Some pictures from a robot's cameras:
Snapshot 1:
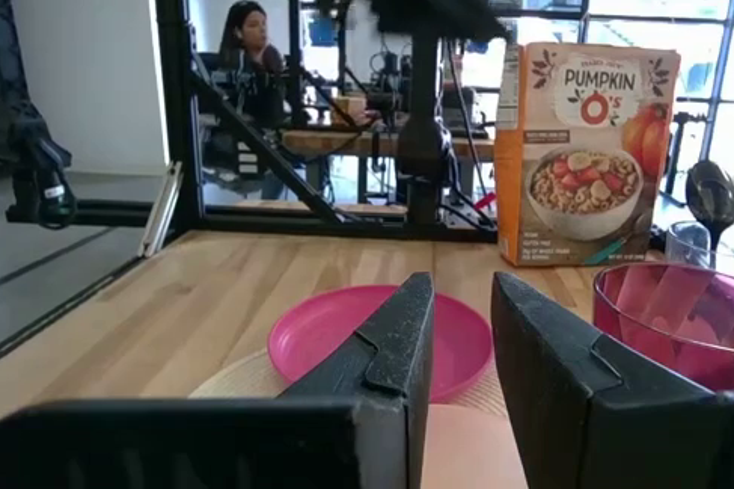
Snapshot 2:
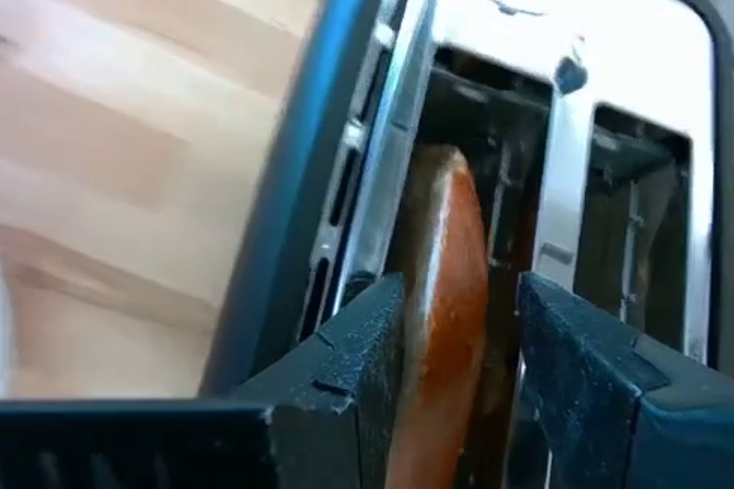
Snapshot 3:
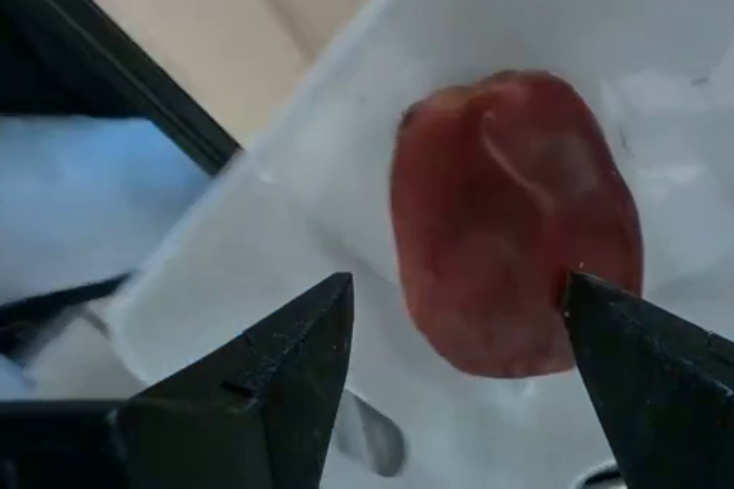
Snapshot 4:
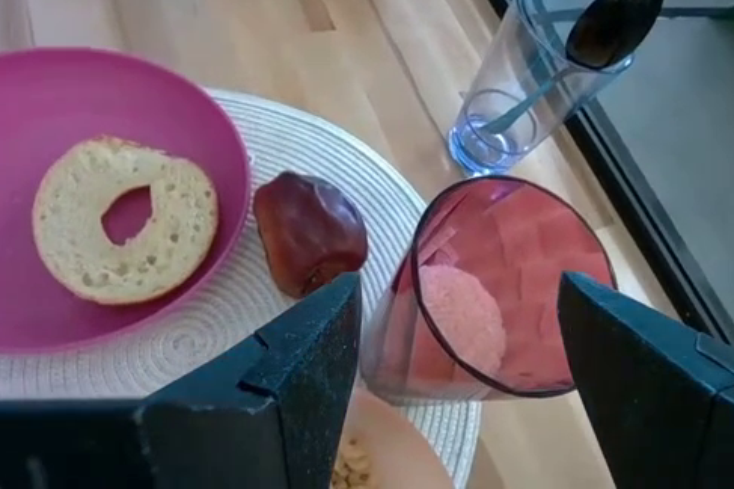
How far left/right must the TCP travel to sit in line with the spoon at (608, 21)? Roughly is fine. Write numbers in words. right four inches
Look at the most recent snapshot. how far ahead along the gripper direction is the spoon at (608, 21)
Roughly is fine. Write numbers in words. eight inches
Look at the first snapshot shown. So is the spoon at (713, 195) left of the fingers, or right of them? right
